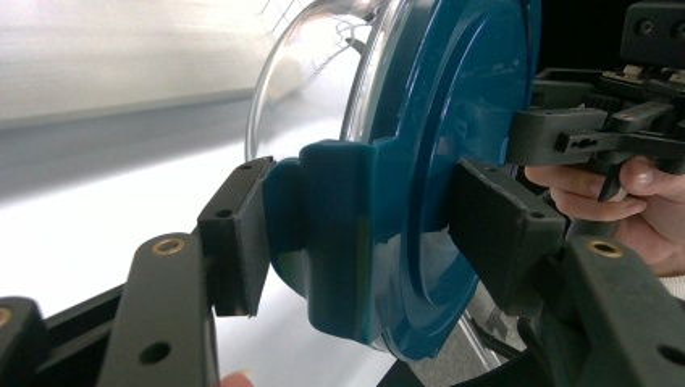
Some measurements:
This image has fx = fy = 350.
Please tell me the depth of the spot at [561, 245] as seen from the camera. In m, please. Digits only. 0.077
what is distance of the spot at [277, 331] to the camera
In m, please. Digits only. 0.271
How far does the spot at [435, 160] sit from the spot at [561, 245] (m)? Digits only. 0.037
